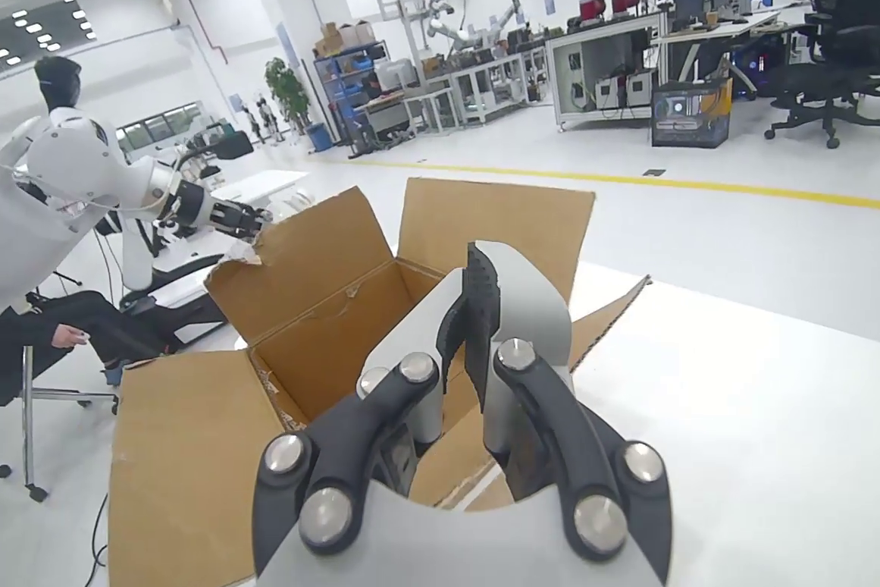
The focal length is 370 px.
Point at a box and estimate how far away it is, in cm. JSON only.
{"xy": [328, 289], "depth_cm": 51.5}
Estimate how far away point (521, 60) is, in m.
5.279
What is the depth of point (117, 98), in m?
5.525
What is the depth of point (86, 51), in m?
5.173
